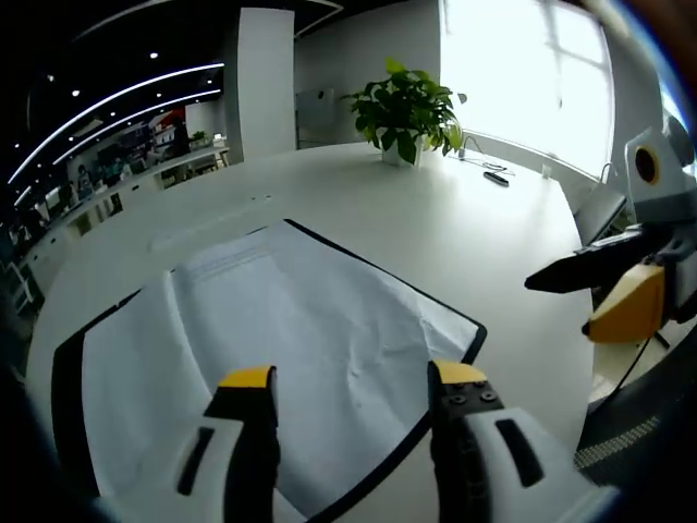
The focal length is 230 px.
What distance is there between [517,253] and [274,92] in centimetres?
296.3

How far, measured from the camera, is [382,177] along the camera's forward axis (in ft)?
1.882

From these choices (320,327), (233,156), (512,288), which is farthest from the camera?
(233,156)

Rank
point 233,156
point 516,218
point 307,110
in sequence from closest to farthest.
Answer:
point 516,218
point 233,156
point 307,110

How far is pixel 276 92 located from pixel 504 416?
3.084 m

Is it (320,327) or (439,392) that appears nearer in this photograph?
(439,392)

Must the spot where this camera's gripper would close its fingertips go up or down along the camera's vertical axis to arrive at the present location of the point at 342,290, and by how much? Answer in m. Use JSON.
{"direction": "up", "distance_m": 0.032}

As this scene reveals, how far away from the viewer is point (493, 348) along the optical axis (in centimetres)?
16.1

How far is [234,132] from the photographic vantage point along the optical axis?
2.187m

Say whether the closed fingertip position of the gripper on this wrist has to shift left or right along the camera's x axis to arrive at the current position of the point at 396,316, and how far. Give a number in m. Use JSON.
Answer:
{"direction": "right", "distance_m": 0.033}

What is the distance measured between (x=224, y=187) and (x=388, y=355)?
2.024 feet

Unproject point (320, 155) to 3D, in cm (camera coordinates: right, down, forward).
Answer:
(-12.6, -43.9, 87.6)

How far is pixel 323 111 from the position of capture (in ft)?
8.916

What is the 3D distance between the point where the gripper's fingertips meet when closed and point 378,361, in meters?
0.037

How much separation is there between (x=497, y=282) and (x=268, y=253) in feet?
0.905

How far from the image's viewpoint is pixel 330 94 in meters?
2.516

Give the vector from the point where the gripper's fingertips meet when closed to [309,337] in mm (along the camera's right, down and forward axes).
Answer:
(-35, -1, 51)

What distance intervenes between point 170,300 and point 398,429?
243 mm

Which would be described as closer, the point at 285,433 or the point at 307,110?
the point at 285,433

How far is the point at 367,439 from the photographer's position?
0.336 feet

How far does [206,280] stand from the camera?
21.4cm

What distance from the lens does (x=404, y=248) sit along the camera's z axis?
287mm

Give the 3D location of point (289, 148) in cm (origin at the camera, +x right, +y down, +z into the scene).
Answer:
(-81.4, -147.4, 268.1)

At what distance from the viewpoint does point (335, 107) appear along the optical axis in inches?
103.79

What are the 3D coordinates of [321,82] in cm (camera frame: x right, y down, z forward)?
(-42.9, -260.6, 258.1)

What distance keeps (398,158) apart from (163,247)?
2.207ft

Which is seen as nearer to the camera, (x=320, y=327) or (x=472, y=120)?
(x=320, y=327)
